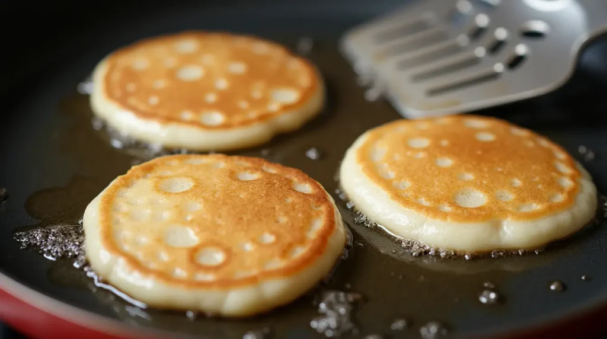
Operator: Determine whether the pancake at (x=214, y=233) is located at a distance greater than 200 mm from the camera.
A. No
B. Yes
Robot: B.
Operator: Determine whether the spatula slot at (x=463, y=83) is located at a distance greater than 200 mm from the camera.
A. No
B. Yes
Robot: B.
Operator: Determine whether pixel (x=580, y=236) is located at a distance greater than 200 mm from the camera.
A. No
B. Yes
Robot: B.
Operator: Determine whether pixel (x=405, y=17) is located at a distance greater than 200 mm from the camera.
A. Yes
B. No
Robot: A.
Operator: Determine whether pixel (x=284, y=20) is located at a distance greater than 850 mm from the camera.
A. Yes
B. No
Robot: B.
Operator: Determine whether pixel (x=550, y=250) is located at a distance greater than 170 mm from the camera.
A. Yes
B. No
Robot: A.
